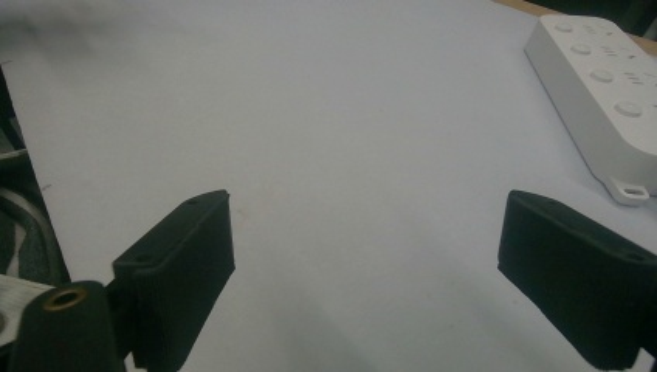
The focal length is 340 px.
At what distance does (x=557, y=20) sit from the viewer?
12.06 inches

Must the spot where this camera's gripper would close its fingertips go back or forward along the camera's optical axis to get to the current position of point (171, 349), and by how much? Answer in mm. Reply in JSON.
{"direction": "back", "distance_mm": 47}

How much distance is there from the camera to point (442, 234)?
185 mm

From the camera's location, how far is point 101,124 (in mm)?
247

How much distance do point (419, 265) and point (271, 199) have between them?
91mm

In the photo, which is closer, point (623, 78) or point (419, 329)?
point (419, 329)

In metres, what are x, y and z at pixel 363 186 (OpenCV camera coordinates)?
(0.022, 0.001, 0.209)

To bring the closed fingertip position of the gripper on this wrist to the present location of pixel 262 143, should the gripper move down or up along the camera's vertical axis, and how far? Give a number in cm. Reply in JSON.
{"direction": "up", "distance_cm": 3.6}

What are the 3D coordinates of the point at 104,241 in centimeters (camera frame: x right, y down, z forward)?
(-12.0, 3.0, 17.9)

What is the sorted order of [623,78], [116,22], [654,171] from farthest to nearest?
[116,22]
[623,78]
[654,171]

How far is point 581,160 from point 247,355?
0.782ft

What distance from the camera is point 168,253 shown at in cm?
6.7

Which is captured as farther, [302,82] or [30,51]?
[30,51]

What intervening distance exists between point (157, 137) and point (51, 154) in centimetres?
6.7

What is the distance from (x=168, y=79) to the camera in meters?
0.29

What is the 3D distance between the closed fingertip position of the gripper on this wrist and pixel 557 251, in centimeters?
5.7

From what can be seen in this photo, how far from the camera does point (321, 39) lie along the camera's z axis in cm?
34.3

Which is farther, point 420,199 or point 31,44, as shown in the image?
point 31,44

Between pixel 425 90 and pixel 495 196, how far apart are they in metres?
0.12

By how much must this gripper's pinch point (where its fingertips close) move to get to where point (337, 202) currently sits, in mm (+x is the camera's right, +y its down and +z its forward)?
(-3, 3, 87)

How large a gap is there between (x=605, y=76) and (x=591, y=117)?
4.2cm

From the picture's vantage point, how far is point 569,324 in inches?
2.98

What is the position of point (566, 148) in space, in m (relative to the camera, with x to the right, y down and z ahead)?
(0.166, -0.026, 0.233)

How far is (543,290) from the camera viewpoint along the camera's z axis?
0.271 ft

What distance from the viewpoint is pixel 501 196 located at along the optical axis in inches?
8.02

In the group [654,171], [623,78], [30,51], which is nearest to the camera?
[654,171]

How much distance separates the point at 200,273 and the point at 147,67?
293 millimetres
